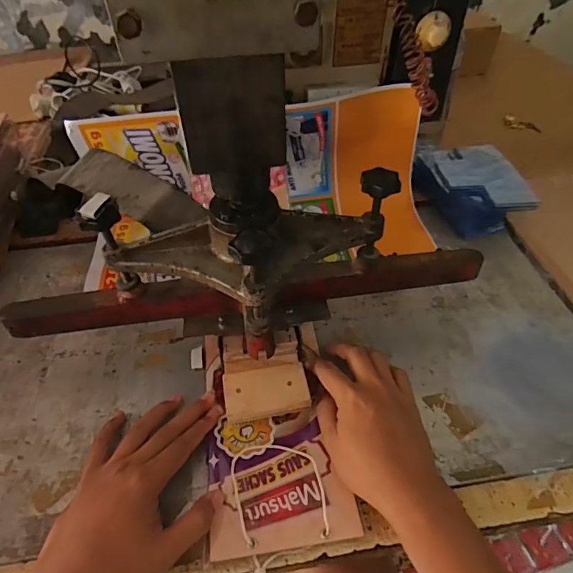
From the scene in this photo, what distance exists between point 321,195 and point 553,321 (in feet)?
1.16

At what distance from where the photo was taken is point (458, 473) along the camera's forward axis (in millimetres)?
377

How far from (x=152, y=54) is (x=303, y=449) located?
1.098ft

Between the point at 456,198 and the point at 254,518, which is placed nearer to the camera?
the point at 254,518

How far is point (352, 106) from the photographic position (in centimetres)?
57.8

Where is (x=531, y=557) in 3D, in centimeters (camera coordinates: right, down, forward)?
(63.7, 70.6, 110.2)

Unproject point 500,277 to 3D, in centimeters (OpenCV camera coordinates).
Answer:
(27.6, -1.1, 54.5)

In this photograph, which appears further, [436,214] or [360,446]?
[436,214]

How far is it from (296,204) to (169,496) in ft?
1.41

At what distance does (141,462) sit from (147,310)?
14.3 cm

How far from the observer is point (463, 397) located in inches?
16.84

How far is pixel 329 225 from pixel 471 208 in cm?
29.3

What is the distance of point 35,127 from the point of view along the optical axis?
852 millimetres

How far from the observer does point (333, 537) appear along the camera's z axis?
1.124ft

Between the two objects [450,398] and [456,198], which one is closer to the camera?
[450,398]

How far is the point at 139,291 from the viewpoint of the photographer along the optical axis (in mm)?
409

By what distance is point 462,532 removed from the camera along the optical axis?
0.32m

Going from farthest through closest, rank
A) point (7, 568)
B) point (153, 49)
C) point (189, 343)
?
point (189, 343), point (7, 568), point (153, 49)

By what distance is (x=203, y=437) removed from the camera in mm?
393

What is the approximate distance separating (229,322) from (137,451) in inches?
5.84

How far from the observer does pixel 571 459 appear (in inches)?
15.05

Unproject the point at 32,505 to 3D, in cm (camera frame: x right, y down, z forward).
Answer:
(-22.0, 19.0, 36.5)

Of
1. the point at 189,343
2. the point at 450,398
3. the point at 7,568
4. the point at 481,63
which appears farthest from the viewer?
the point at 481,63
